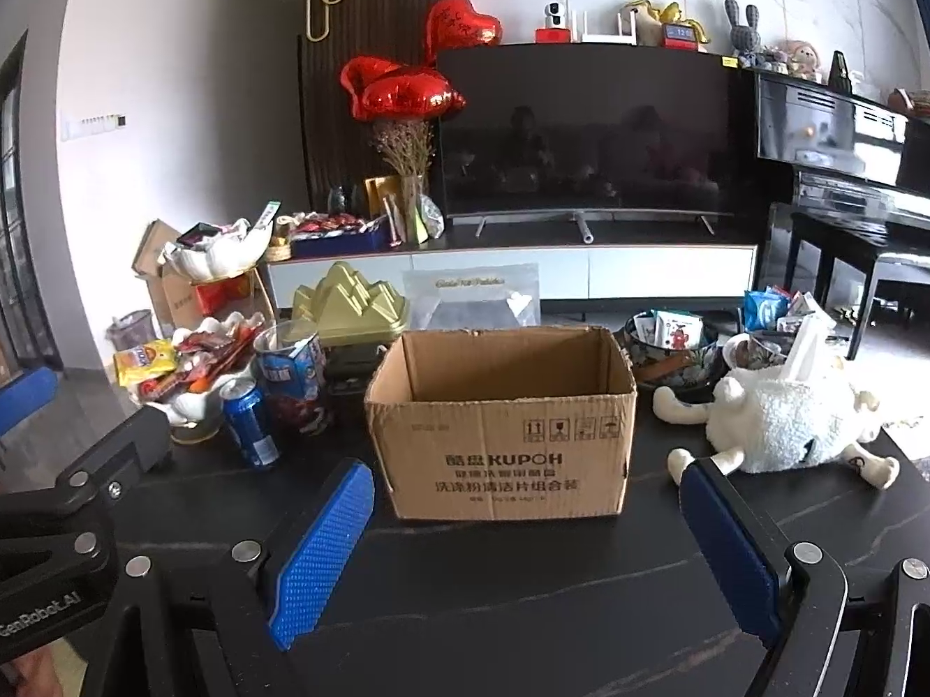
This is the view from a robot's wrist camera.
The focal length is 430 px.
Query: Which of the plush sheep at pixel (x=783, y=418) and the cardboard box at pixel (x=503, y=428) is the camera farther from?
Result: plush sheep
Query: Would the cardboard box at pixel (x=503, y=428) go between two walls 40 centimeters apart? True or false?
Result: True
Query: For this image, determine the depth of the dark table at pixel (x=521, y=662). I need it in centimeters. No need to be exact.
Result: 27
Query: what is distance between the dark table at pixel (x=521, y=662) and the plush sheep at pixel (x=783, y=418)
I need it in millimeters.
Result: 362
